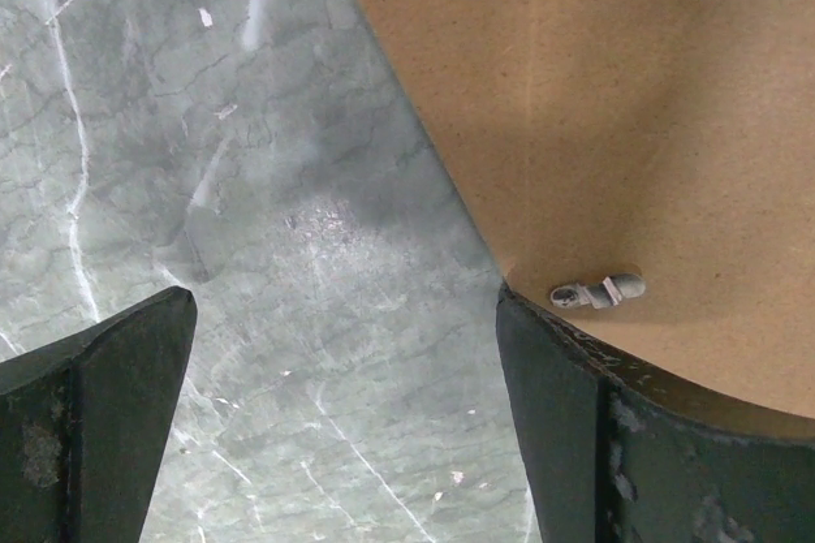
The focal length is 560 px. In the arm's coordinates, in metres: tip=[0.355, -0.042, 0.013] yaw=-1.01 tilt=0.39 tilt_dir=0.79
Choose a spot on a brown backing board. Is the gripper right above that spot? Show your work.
Brown backing board: at (656, 67)
Spot straight below the gripper: (345, 288)
Error right in the picture ≈ 0.065 m
Error up in the picture ≈ 0.063 m
Picture right, in the arm's axes = (cos(yaw), sin(yaw)) = (cos(-1.01), sin(-1.01)) = (0.532, -0.847)
Picture up, in the arm's axes = (-sin(yaw), cos(yaw)) = (0.847, 0.532)
Move = error right × picture right + error up × picture up = 0.065 × (0.532, -0.847) + 0.063 × (0.847, 0.532) = (0.088, -0.022) m
Target = tip + move = (0.355, -0.042) + (0.088, -0.022) = (0.443, -0.064) m
Distance to move = √(0.088² + (-0.022)²) = 0.091 m
Lined up (within 0.02 m)? 0.091 ≥ 0.02, so no
